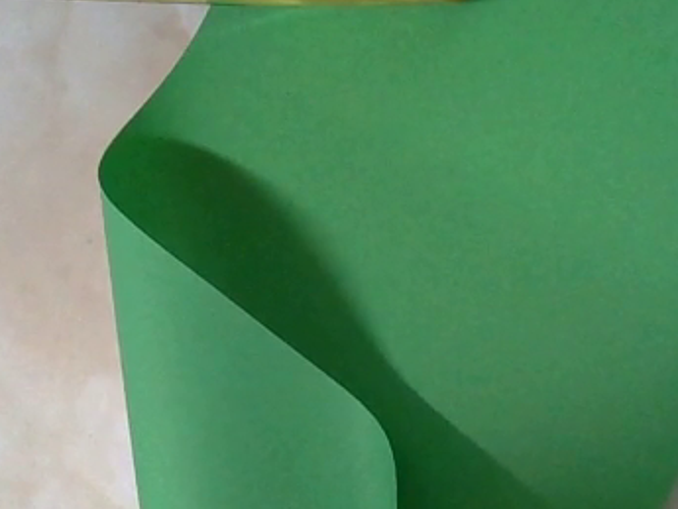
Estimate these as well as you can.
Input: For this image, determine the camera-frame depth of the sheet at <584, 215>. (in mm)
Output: The sheet at <584, 215> sits about 96 mm away.
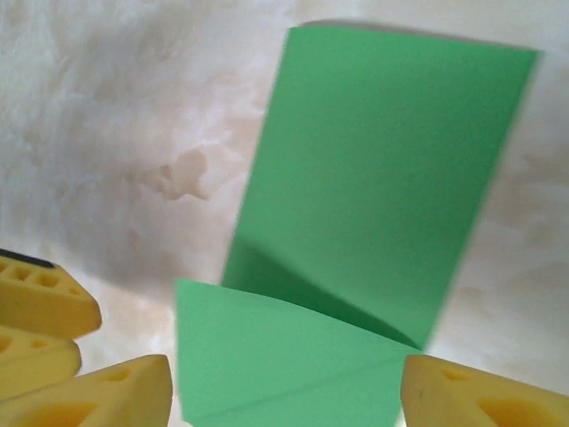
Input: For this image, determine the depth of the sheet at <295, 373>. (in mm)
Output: The sheet at <295, 373> sits about 166 mm away.
